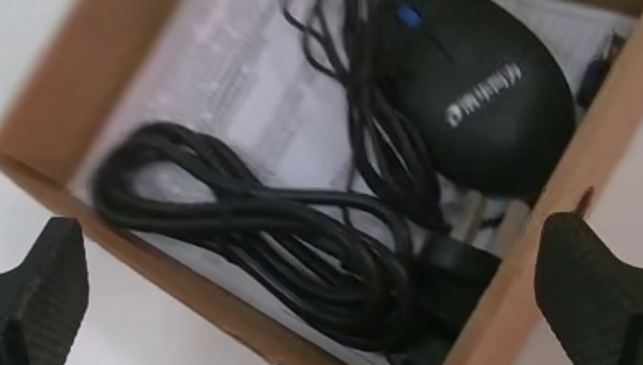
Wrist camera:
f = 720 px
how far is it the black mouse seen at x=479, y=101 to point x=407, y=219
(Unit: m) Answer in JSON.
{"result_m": 0.052}
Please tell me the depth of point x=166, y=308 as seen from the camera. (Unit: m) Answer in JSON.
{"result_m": 0.312}
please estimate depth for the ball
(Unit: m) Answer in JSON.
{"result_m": null}
